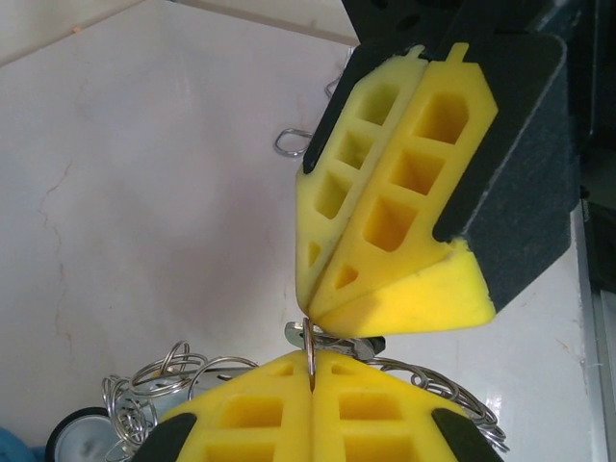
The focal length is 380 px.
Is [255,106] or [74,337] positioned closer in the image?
[74,337]

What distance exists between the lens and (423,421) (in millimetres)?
61

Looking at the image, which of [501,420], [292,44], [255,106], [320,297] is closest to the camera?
[320,297]

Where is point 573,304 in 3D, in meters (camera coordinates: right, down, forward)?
(0.218, 0.061, 0.308)

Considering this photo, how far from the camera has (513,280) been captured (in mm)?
84

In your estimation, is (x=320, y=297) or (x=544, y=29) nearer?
(x=544, y=29)

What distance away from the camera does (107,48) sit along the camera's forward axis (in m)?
0.541

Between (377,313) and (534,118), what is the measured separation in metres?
0.046

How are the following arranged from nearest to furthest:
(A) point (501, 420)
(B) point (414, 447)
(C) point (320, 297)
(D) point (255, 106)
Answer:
(B) point (414, 447)
(C) point (320, 297)
(A) point (501, 420)
(D) point (255, 106)

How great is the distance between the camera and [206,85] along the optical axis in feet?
1.622

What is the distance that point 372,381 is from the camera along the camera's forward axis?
0.242ft

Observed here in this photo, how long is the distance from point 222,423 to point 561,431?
0.891ft

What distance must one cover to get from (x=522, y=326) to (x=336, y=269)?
0.271 metres

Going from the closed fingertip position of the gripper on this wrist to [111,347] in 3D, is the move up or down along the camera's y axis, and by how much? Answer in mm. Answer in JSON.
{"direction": "down", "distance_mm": 46}

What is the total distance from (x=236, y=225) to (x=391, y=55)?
0.879ft

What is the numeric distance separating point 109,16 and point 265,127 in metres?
0.412

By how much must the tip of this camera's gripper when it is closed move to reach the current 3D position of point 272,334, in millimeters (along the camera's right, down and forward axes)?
(-27, 40, 181)

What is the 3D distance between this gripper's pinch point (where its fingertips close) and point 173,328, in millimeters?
207

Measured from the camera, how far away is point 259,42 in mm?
585

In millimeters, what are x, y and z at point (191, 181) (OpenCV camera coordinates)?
(-116, -48, 374)

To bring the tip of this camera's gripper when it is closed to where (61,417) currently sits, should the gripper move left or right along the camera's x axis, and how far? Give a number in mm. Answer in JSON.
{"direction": "left", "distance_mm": 153}

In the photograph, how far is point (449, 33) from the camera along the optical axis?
7.7cm

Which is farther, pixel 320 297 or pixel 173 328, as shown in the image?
pixel 173 328

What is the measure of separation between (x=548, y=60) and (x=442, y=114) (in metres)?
0.020

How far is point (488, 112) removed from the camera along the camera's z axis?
0.218ft

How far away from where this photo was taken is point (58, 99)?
17.65 inches

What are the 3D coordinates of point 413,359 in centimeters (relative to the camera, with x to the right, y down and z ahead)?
(7.4, 9.2, 26.8)
